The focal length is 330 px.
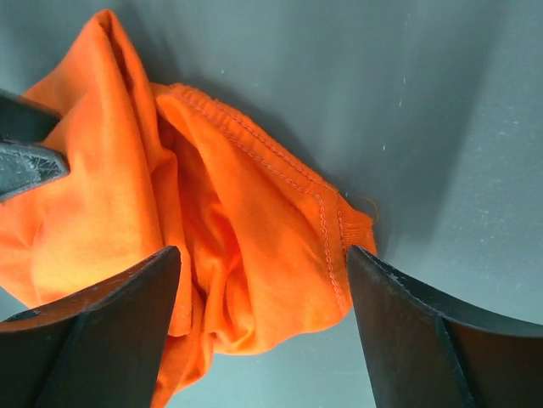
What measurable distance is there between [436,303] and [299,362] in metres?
0.163

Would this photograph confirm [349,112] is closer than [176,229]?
Yes

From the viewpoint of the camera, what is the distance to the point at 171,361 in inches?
7.02

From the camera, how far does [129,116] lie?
0.475ft

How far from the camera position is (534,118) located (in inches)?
4.61

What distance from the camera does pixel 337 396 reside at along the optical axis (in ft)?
0.738

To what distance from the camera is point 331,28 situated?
12.9cm

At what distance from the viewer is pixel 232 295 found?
0.175 m

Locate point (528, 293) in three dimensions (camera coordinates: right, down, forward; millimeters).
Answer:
(113, 38, 145)

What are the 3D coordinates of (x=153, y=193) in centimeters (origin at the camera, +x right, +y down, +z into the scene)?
(-5.5, -0.6, 15.5)

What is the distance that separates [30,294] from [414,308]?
233 millimetres

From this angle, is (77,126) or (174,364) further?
(174,364)

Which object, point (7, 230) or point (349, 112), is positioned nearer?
point (349, 112)

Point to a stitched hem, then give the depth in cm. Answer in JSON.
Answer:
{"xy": [288, 182], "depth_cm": 14.8}

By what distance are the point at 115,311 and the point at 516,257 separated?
0.507ft

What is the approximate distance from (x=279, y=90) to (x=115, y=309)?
0.360ft

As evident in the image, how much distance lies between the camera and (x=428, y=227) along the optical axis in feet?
0.489

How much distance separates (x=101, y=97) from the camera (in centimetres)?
14.3
